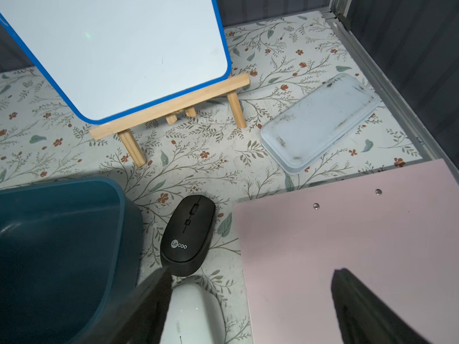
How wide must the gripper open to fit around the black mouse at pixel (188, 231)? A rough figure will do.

around 6 cm

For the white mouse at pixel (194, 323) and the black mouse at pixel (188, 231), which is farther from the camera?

the black mouse

